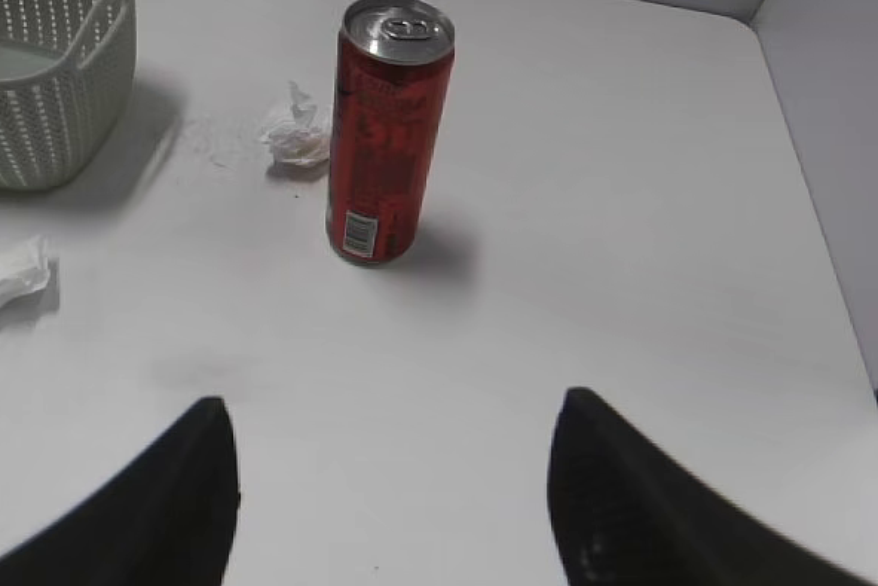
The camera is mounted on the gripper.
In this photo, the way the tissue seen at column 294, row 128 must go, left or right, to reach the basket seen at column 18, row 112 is left.
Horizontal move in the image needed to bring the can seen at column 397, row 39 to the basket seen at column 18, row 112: left.
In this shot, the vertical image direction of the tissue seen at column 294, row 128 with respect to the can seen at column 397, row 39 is down.
